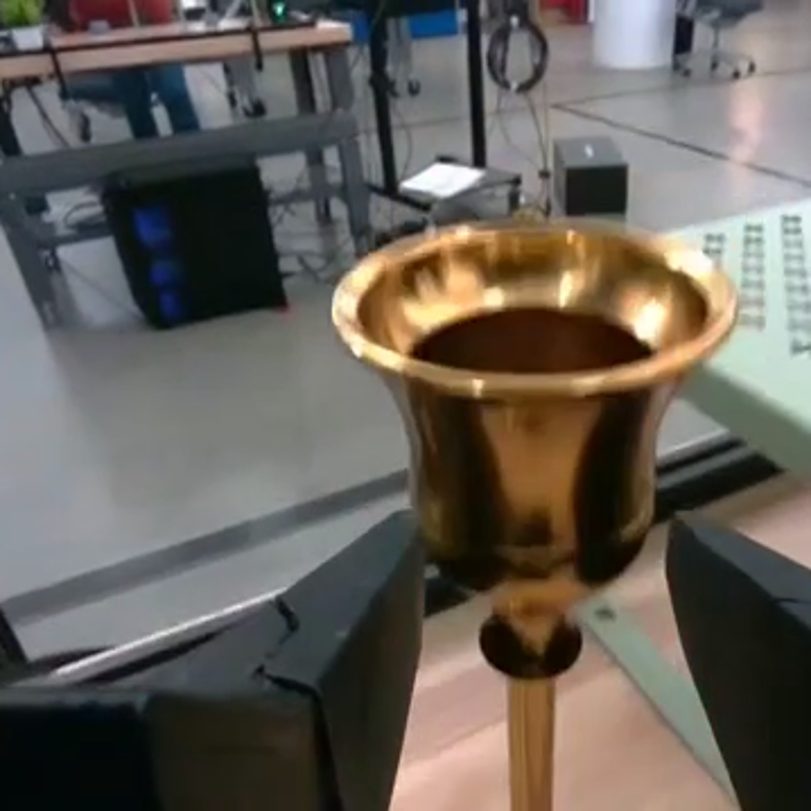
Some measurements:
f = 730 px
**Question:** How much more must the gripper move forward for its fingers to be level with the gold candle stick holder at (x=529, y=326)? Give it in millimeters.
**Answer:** Close to 9 millimeters.

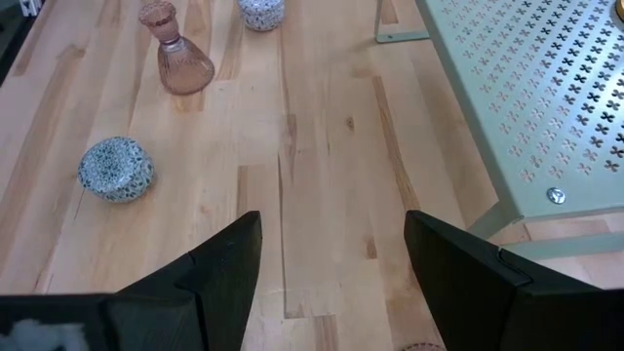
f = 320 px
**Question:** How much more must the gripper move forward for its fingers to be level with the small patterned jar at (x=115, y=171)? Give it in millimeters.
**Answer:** Close to 184 millimeters.

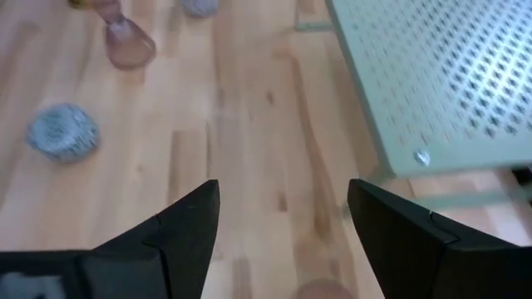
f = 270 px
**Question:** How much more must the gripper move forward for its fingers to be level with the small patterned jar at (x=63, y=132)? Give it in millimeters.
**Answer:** Close to 181 millimeters.

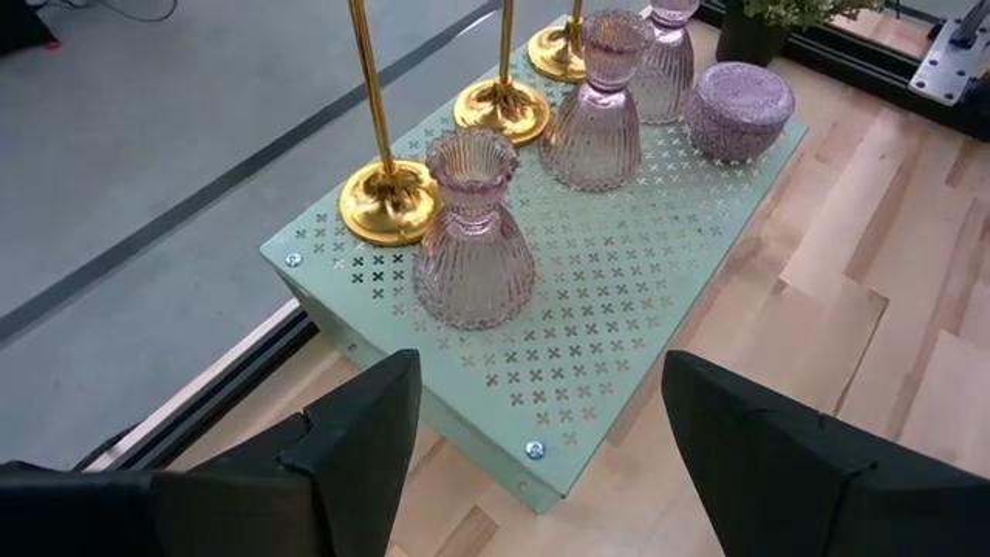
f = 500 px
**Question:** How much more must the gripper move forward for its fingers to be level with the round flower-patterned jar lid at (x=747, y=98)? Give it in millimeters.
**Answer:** Close to 235 millimeters.

